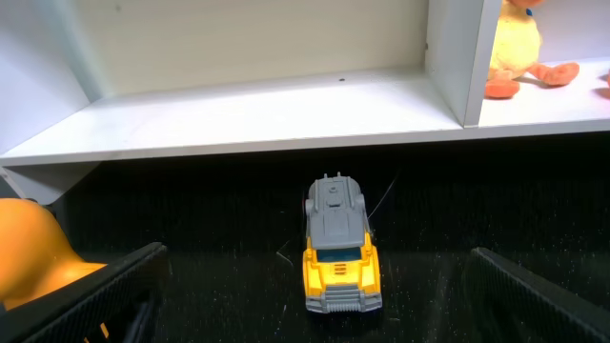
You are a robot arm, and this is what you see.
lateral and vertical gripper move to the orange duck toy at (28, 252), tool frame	left: 17.3 cm and down: 5.5 cm
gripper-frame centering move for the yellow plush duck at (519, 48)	right: 21.2 cm and up: 4.8 cm
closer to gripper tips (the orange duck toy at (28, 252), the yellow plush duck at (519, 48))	the orange duck toy
